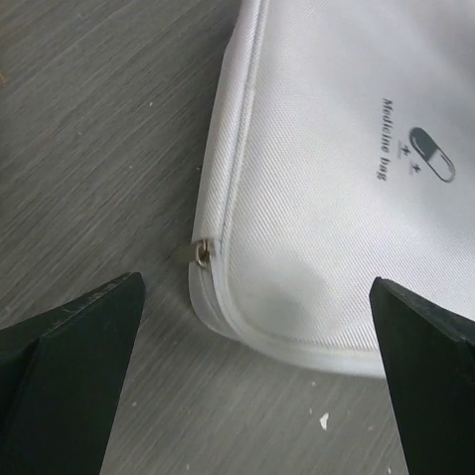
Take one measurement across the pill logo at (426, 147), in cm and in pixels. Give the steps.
Physical size ≈ 3.9 cm
Opposite edges: (411, 129), (453, 179)
Size in pixels = √((453 - 411)² + (179 - 129)²) = 65 px
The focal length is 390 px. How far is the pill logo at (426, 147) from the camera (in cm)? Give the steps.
Distance from the camera = focal length × physical size / size in pixels = 390 × 3.9 / 65 = 23.4 cm
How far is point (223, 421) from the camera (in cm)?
25.6
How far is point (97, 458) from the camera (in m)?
0.109
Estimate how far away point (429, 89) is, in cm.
24.0
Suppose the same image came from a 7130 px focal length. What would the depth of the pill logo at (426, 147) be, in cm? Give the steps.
Distance from the camera = focal length × physical size / size in pixels = 7130 × 3.9 / 65 = 427.8 cm
